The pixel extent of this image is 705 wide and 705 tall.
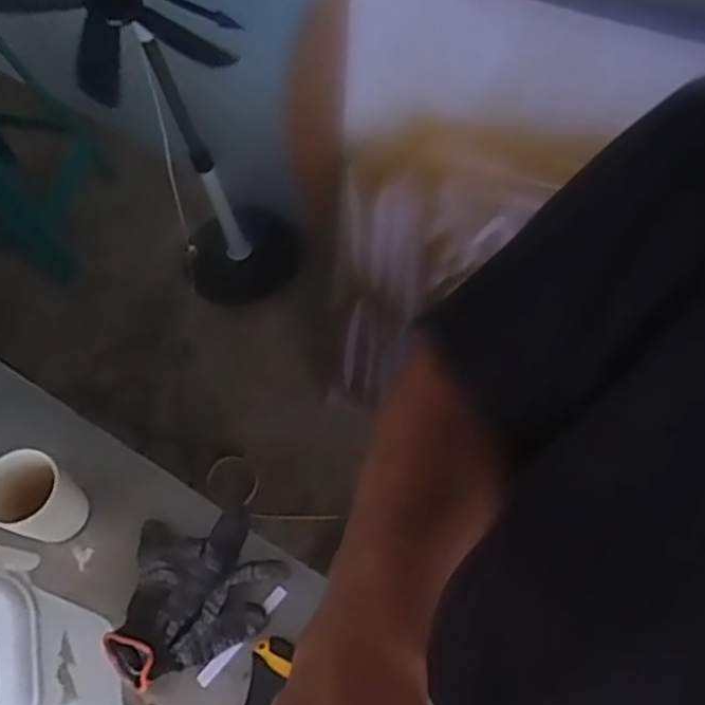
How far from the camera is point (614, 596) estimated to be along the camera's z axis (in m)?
0.291

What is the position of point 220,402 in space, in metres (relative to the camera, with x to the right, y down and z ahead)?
(-0.320, 0.121, 1.806)

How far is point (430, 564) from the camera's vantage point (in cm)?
29.7

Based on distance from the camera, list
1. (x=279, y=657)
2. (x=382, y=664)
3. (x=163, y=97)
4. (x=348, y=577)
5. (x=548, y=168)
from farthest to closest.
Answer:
(x=163, y=97) → (x=548, y=168) → (x=279, y=657) → (x=348, y=577) → (x=382, y=664)

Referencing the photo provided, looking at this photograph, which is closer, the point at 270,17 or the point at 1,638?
the point at 1,638

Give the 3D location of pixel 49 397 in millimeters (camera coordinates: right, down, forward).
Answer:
(-333, 50, 829)

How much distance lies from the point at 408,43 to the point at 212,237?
90.1 centimetres

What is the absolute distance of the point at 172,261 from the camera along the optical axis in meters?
1.872

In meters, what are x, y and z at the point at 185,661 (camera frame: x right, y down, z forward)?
(-0.155, 0.288, 0.694)

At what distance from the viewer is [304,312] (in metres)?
1.842

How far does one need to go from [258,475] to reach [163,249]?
0.644 metres

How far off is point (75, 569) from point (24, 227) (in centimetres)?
128.1

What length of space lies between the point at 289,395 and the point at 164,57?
798 millimetres

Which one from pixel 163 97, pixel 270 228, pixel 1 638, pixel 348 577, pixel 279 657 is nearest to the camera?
pixel 348 577

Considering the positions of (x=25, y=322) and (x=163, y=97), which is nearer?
(x=163, y=97)

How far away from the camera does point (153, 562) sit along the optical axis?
2.387 ft

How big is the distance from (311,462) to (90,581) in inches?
34.21

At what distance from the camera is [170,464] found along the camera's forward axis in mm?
1740

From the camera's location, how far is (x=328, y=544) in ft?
4.906

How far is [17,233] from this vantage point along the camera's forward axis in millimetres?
1814

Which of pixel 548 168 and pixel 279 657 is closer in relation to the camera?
pixel 279 657

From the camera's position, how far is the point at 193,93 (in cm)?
149.9

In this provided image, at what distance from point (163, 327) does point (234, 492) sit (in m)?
0.496
